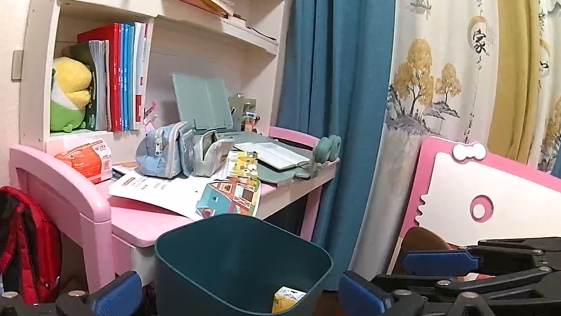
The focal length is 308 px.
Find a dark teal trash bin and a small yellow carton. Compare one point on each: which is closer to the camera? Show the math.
Dark teal trash bin: at (239, 275), depth: about 58.4 cm
Small yellow carton: at (287, 298), depth: about 48.6 cm
Comparison: 48.6 < 58.4
Closer to the camera: small yellow carton
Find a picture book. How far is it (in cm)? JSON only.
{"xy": [236, 188], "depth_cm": 63.0}
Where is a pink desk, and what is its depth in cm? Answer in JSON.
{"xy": [145, 217], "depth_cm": 50.7}
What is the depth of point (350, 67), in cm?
125.7
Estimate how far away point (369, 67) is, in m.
1.17
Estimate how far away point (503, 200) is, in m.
0.94
